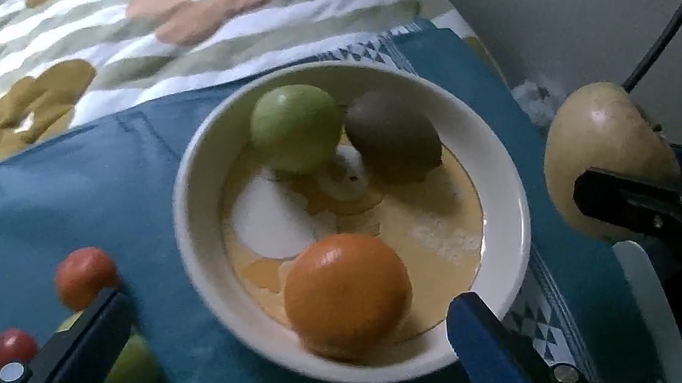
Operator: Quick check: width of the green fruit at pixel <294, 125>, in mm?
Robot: 51 mm
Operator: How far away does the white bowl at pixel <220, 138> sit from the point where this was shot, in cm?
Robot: 22.0 cm
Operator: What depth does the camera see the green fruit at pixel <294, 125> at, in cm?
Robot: 20.2 cm
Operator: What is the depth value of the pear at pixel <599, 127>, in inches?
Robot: 4.1 in
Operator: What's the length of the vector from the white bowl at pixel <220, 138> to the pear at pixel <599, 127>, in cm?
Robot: 19.6 cm
